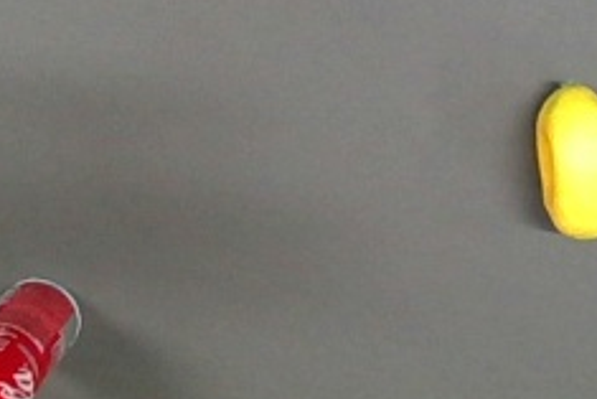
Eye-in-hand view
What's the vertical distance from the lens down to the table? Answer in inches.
21.5 in
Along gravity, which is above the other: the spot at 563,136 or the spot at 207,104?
the spot at 563,136
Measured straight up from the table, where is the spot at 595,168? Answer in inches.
2.0 in
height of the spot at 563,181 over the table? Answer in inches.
1.9 in
